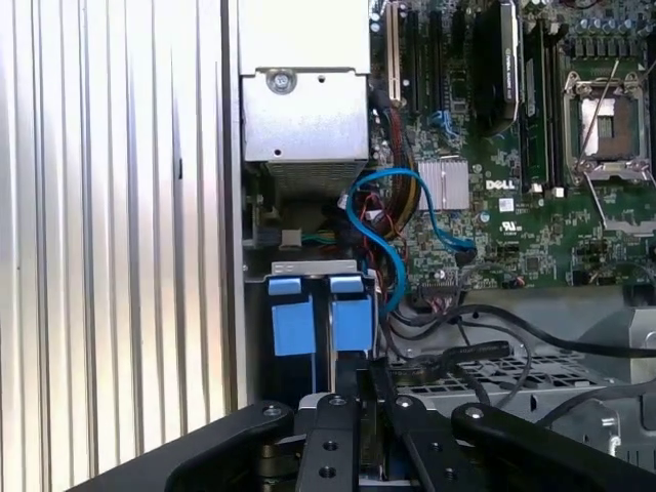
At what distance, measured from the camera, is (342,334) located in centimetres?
21.2

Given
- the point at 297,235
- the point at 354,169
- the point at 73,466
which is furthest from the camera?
the point at 73,466

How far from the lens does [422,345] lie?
1.199 ft

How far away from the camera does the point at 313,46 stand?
20.2 centimetres

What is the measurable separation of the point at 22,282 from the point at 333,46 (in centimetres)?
33.0

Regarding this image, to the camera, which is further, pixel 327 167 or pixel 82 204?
pixel 82 204

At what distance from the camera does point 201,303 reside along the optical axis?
35.8 centimetres

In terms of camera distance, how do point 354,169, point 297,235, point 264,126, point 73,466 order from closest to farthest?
point 264,126, point 354,169, point 297,235, point 73,466

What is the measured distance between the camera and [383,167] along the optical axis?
1.068 feet

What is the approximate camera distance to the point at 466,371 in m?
0.32

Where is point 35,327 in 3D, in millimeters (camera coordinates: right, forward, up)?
(-253, 347, -66)

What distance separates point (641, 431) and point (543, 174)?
0.659 feet

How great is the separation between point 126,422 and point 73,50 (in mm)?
330

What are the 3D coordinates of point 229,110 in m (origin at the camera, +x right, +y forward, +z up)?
(-0.048, 0.196, 0.069)

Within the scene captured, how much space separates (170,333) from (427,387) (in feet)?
0.73

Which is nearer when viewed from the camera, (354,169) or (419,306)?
(354,169)

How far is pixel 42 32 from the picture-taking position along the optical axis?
13.82 inches

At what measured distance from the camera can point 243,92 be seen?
0.657 ft

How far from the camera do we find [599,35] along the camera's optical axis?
0.36m

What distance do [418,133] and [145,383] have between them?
1.065ft

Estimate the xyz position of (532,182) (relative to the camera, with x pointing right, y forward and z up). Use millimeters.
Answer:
(176, 346, 59)

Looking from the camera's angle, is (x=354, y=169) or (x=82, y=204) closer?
(x=354, y=169)
